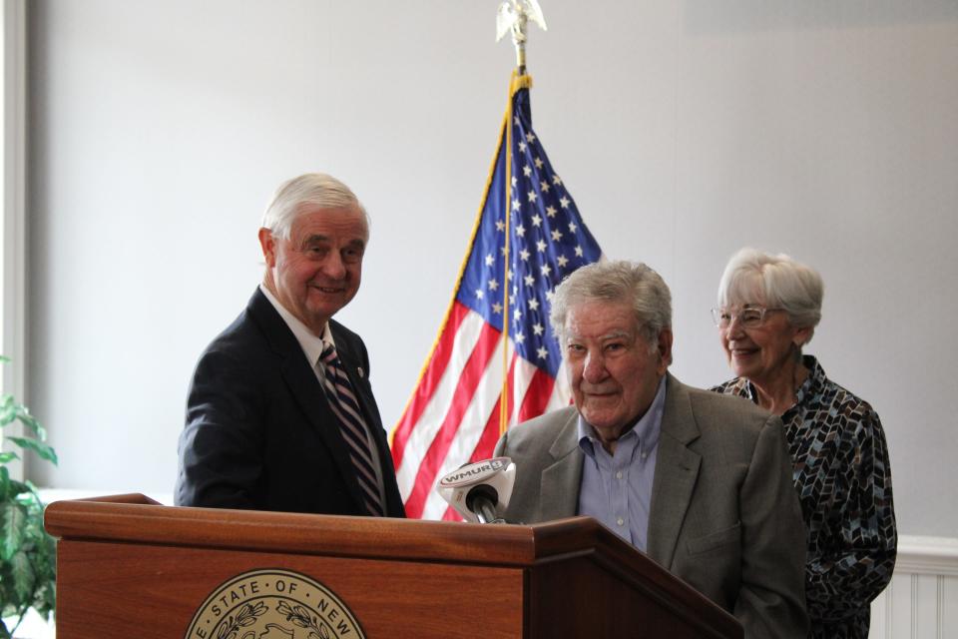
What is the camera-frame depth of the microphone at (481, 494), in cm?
249.1
